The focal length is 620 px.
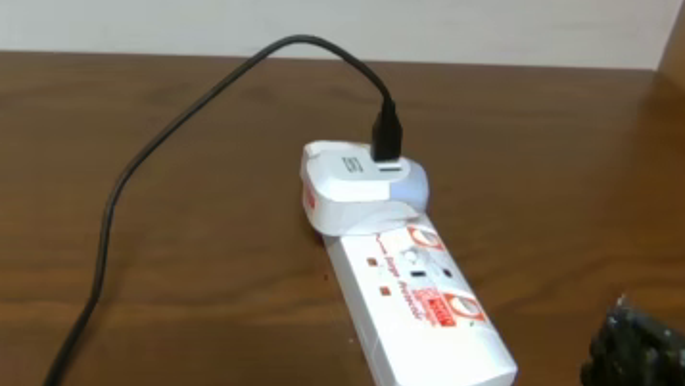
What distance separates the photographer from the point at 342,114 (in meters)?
0.53

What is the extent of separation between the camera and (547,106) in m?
0.60

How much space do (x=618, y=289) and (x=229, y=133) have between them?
28.1 centimetres

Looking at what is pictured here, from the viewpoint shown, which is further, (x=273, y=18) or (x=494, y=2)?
(x=494, y=2)

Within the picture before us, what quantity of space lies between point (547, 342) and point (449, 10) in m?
0.38

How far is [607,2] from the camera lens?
2.184ft

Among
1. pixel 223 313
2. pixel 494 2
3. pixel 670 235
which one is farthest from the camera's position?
pixel 494 2

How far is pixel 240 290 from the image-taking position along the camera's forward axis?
1.113ft

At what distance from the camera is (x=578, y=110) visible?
606 mm

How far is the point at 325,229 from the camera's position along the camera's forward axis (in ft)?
1.17

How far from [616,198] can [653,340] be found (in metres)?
0.42

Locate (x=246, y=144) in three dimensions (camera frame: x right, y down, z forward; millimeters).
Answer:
(-73, -36, 464)

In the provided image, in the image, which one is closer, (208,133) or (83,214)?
(83,214)

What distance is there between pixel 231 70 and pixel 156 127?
0.13 meters

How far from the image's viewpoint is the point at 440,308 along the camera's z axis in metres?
0.31

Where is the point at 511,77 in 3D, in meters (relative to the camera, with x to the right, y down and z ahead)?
(0.169, -0.118, 0.653)

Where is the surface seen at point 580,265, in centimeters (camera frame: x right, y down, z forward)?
(14.5, 4.4, 41.0)

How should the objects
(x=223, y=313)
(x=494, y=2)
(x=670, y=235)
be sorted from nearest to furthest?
1. (x=223, y=313)
2. (x=670, y=235)
3. (x=494, y=2)

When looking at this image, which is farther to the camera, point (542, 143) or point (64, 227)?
point (542, 143)

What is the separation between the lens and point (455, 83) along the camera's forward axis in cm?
62.0

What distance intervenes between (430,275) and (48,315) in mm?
195

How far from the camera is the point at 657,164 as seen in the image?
539 millimetres

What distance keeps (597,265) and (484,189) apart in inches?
3.57
